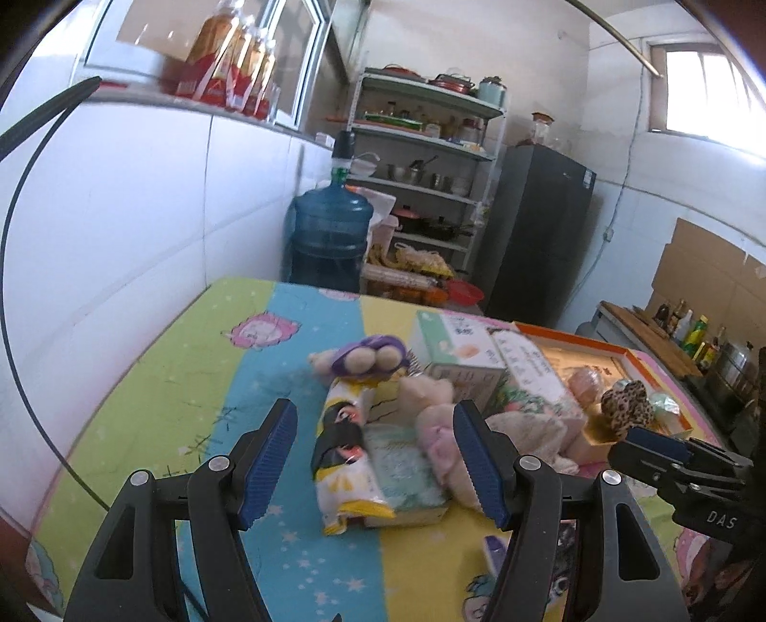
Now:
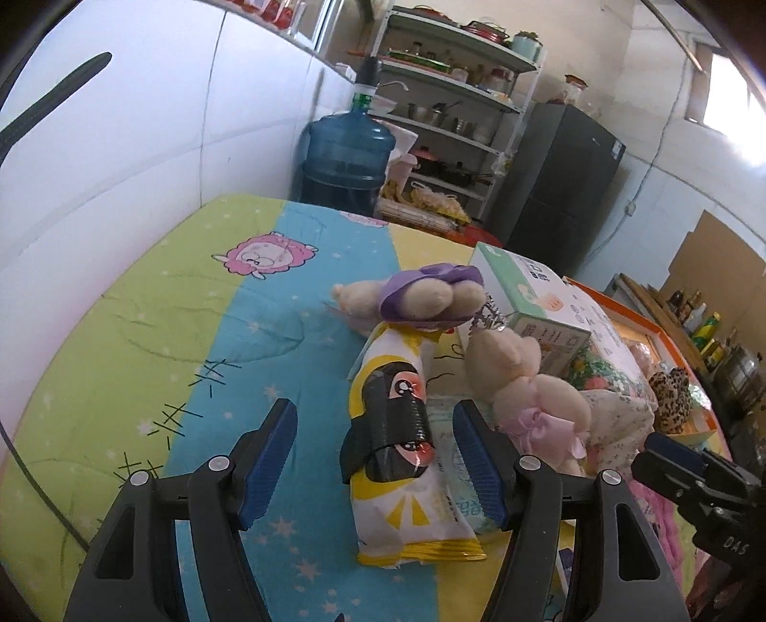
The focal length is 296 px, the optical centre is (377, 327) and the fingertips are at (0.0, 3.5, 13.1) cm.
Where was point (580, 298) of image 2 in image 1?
[509, 341]
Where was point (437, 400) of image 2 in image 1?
[377, 426]
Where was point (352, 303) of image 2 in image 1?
[317, 366]
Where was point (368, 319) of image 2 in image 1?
[328, 376]
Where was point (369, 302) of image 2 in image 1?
[326, 365]
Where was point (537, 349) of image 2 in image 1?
[448, 387]
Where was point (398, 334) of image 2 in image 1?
[346, 384]
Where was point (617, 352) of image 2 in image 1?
[537, 381]
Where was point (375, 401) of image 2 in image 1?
[328, 425]
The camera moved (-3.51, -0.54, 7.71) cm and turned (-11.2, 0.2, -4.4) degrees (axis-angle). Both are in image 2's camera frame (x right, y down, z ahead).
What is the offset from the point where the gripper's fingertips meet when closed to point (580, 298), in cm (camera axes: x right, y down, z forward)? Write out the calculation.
In image 1: (509, 341)
Lens distortion: too large to triangulate
Depth ≈ 21.0 cm
Right of the camera ≈ 17.4 cm
Down from the camera ≈ -2.4 cm
From the fingertips = (right, down, depth) − fingertips = (17.4, -2.4, 21.0) − (0.0, 3.5, 13.1) = (17.4, -5.9, 7.9) cm
Between the fingers? no
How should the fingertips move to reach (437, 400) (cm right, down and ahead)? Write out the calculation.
In image 1: (377, 426)
Lens distortion: small
Without the rotation = (377, 426) rotated by (11.2, -0.2, 4.4) degrees = (371, 365)
Shift in x = 371 − 437 = -66 px
Pixels from centre = 371 − 377 = -6 px
Depth = (focal length × move right − pixels from centre × move ahead) ÷ shift = (296 × (-3.51) − (-6) × 7.71) ÷ (-66) = (-1038.96 − (-46.26)) ÷ (-66) = -992.7 ÷ (-66) = 15.0 cm
Right of the camera ≈ 3.2 cm
Down from the camera ≈ 3.9 cm
From the fingertips = (right, down, depth) − fingertips = (3.2, 3.9, 15.0) − (0.0, 3.5, 13.1) = (3.2, 0.4, 1.9) cm
Between the fingers? no
